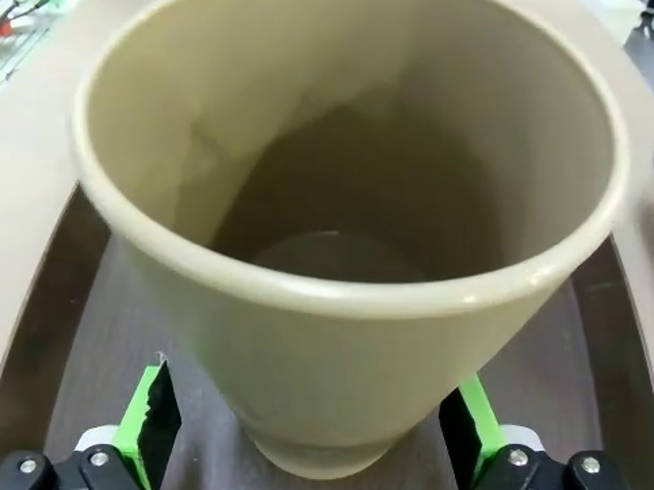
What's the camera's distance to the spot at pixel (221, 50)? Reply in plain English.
The spot at pixel (221, 50) sits 9.3 centimetres from the camera.
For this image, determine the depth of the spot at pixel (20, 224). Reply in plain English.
The spot at pixel (20, 224) lies at roughly 25.8 centimetres from the camera.
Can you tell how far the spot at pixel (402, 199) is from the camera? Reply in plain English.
The distance from the camera to the spot at pixel (402, 199) comes out to 13.1 centimetres.
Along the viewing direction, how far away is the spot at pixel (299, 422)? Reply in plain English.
The picture puts the spot at pixel (299, 422) at a depth of 8.6 centimetres.
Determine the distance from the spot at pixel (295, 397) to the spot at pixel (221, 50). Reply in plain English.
In the real scene, the spot at pixel (295, 397) and the spot at pixel (221, 50) are separated by 6.8 centimetres, point to point.
